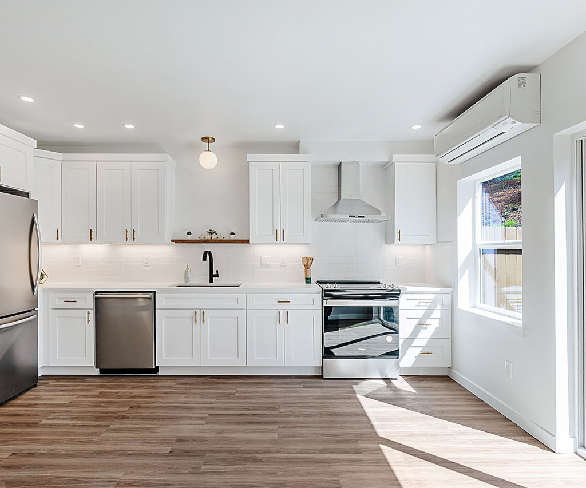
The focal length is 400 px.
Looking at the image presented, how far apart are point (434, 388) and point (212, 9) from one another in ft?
11.5

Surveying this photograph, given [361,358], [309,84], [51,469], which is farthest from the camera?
[361,358]

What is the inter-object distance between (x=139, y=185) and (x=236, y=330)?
1897mm

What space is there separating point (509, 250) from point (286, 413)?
220 centimetres

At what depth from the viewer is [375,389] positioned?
3688 mm

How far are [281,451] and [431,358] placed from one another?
2.13 meters

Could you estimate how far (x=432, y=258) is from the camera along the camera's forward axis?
4.55 metres

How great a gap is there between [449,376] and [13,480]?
3662 millimetres

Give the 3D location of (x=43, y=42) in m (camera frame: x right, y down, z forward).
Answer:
(-1.45, -1.18, 2.32)

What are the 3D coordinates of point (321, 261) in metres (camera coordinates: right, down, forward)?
(0.33, 0.21, 4.71)

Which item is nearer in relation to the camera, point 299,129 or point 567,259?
point 567,259

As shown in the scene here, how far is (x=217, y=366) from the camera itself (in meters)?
4.05

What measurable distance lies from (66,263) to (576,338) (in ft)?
16.1

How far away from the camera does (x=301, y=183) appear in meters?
4.40

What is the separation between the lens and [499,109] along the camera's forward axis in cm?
272

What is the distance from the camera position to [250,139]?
14.6 ft

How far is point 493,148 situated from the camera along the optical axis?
10.6ft

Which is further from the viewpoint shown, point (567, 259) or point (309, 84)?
point (309, 84)

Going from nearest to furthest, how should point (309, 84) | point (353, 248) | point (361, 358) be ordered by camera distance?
point (309, 84), point (361, 358), point (353, 248)

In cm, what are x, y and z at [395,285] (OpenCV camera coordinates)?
(113, 45, 440)

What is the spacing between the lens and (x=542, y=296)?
2623 millimetres

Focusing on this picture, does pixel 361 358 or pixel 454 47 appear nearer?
pixel 454 47

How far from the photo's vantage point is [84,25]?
2160 millimetres
